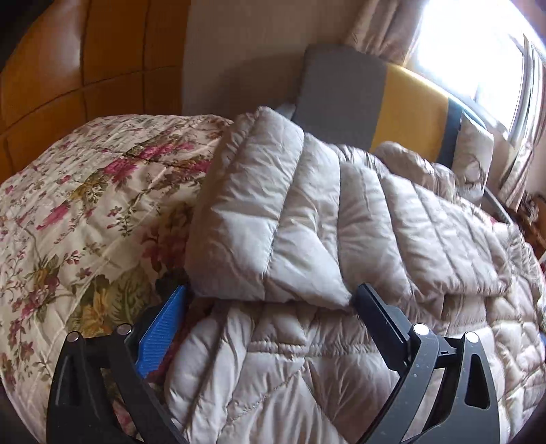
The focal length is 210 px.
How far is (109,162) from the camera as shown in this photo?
0.238 metres

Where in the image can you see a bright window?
(477, 51)

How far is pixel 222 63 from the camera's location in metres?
0.937

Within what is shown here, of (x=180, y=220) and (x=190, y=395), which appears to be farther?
(x=180, y=220)

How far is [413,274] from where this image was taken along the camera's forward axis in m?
0.105

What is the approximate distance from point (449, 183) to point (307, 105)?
73.3cm

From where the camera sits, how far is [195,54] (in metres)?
0.910

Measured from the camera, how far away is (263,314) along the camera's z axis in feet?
0.307

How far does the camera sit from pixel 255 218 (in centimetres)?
10.5

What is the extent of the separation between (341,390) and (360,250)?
0.249 feet

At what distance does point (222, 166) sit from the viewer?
4.85 inches

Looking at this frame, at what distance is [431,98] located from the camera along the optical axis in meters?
0.626

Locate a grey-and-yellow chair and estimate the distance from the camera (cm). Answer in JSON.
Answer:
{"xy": [375, 102], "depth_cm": 71.4}

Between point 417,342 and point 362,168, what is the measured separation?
162 millimetres

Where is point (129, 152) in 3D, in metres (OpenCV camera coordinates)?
(-0.226, -0.121, 0.262)

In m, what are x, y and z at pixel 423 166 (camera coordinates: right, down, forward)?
(0.208, -0.086, 0.229)

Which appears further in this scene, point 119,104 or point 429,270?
point 119,104

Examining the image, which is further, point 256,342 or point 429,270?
point 429,270

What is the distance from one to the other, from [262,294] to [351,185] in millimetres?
114
